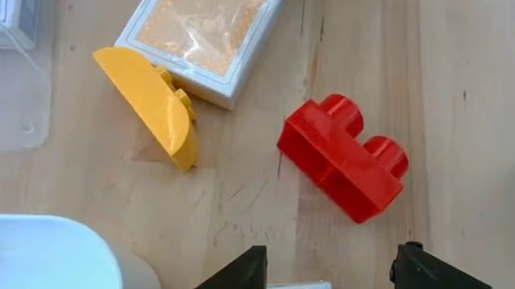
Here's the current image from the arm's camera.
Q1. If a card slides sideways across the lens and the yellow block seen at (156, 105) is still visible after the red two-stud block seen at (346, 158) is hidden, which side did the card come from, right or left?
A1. right

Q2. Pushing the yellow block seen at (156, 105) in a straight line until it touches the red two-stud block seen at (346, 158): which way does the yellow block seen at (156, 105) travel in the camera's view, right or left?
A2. right

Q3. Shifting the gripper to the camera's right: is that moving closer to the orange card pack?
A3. no

